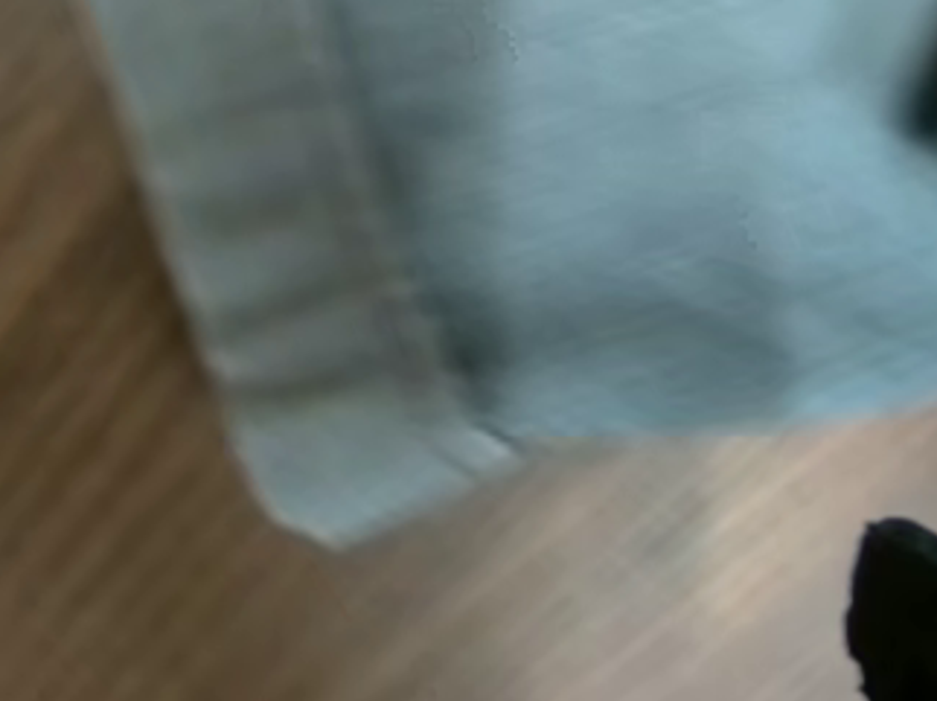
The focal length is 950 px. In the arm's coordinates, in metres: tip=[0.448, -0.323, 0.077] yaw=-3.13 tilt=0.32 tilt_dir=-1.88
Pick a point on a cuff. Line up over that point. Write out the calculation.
Cuff: at (321, 333)
Spot straight below the gripper: (364, 334)
Gap right in the picture ≈ -0.007 m
Gap up in the picture ≈ 0.000 m
Picture right, in the arm's axes = (cos(yaw), sin(yaw)) = (cos(-3.13), sin(-3.13)) = (-1.000, -0.012)
Picture up, in the arm's axes = (-sin(yaw), cos(yaw)) = (0.012, -1.000)
Move = gap right × picture right + gap up × picture up = -0.007 × (-1.000, -0.012) + 0.000 × (0.012, -1.000) = (0.007, 0.000) m
Target = tip + move = (0.448, -0.323) + (0.007, 0.000) = (0.455, -0.323) m
Length of the move = √(0.007² + 0.000²) = 0.007 m
Already lined up (within 0.02 m)? 0.007 < 0.02, so yes
